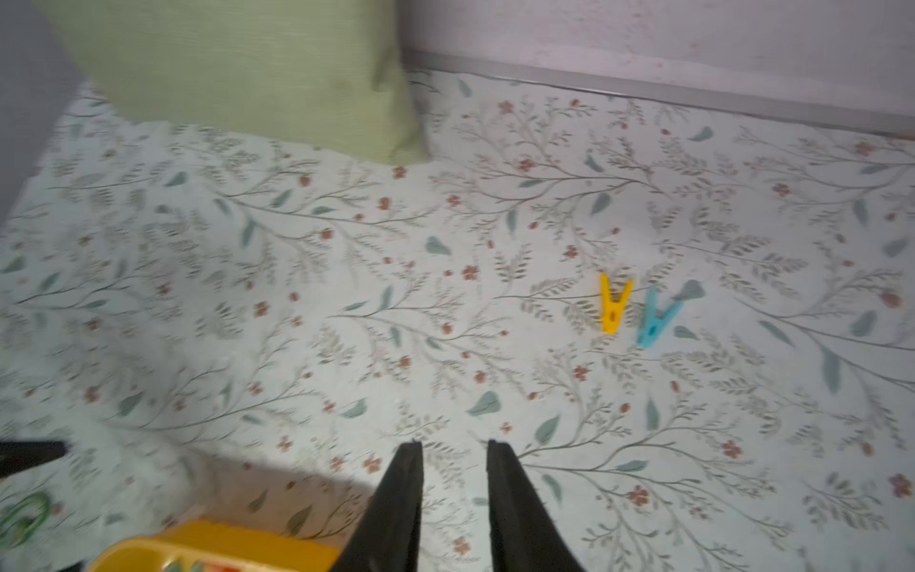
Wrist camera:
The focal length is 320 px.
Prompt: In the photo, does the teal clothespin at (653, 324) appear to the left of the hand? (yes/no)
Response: No.

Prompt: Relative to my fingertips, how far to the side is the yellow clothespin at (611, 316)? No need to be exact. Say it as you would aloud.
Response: Right: fifteen centimetres.

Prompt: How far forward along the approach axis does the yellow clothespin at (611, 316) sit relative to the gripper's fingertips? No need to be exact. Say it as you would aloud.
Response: Twenty centimetres.

